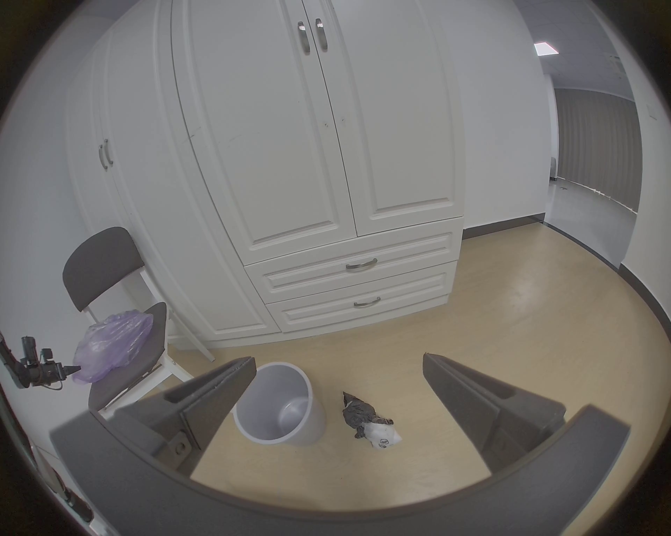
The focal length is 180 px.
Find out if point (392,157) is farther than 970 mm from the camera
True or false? False
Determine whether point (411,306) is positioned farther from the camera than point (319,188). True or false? True
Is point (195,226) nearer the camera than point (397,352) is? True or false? True
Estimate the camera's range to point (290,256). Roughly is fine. 582 mm
